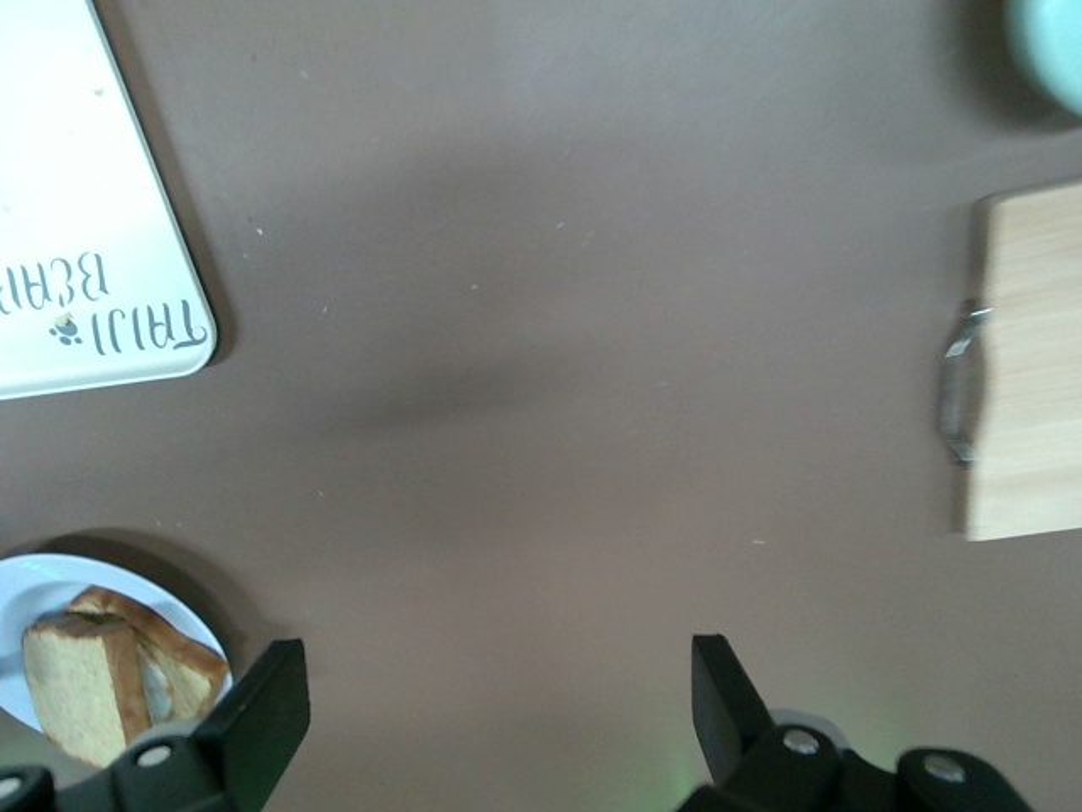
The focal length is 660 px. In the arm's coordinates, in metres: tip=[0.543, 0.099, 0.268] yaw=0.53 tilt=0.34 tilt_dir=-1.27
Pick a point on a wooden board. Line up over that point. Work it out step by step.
Wooden board: at (1028, 364)
Going straight down, the gripper lands at: (556, 314)
Offset right in the image ≈ 0.291 m
Offset up in the image ≈ -0.027 m
Image right, in the arm's axes = (cos(yaw), sin(yaw)) = (cos(0.53), sin(0.53)) = (0.863, 0.506)
Image up, in the arm's axes = (-sin(yaw), cos(yaw)) = (-0.506, 0.863)
Move = offset right * image right + offset up * image up = 0.291 * (0.863, 0.506) + (-0.027) * (-0.506, 0.863) = (0.265, 0.124) m
Goal = tip + move = (0.543, 0.099) + (0.265, 0.124) = (0.808, 0.223) m
Distance to move = sqrt(0.265^2 + 0.124^2) = 0.293 m
Lined up to begin with (within 0.02 m)? 0.293 >= 0.02, so no
